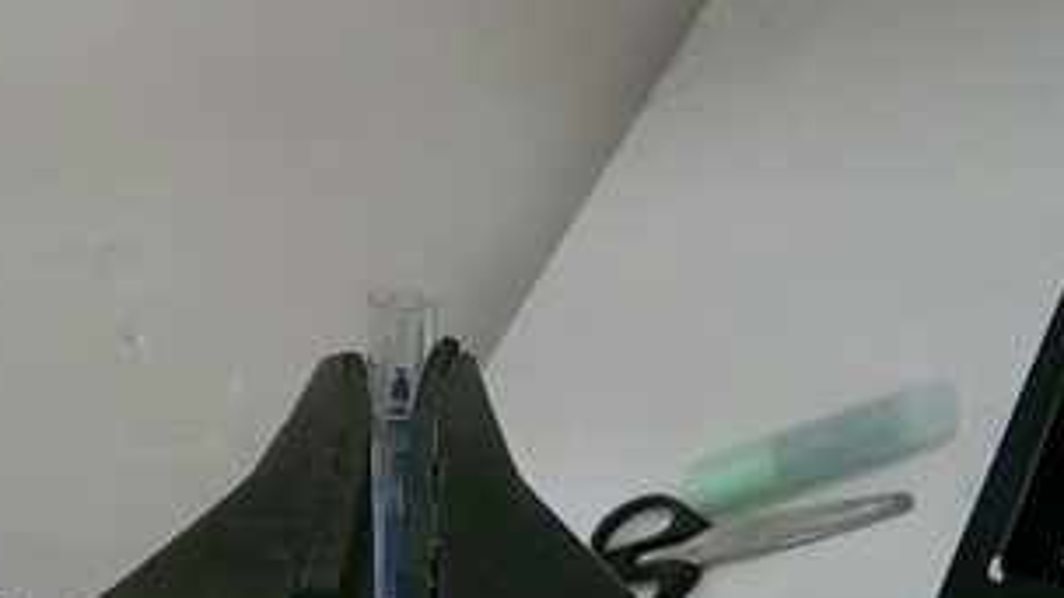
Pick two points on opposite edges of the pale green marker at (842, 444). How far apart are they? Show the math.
Physical span ≈ 11.4 cm
Endpoints: (689, 498), (953, 406)
Span in the image = √((953 - 689)² + (498 - 406)²) = 280 px
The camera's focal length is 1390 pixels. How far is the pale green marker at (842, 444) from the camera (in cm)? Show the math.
Depth = focal length × physical span / span in the image = 1390 × 11.4 / 280 = 56.6 cm
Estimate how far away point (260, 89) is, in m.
0.802
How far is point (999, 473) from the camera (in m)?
0.304
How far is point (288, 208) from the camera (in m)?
0.804
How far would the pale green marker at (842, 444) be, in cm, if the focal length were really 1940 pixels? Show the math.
Depth = focal length × physical span / span in the image = 1940 × 11.4 / 280 = 79.0 cm
